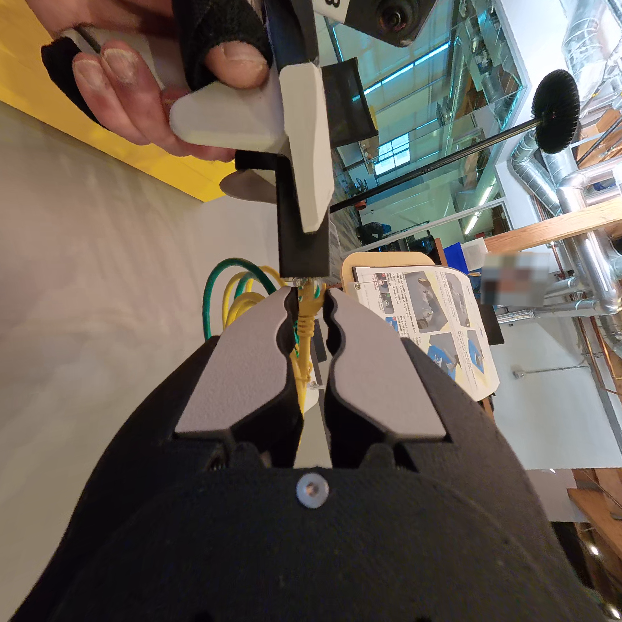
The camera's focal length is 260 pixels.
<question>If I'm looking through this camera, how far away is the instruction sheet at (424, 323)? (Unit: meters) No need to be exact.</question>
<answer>0.51 m.</answer>
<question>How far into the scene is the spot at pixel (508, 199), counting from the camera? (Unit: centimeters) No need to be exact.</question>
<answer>357 cm.</answer>
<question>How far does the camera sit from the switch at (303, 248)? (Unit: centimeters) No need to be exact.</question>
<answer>12 cm.</answer>
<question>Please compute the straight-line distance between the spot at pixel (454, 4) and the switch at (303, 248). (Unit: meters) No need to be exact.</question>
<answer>6.69 m.</answer>
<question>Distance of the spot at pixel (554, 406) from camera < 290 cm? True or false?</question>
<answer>False.</answer>
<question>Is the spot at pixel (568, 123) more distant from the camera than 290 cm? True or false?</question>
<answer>False.</answer>
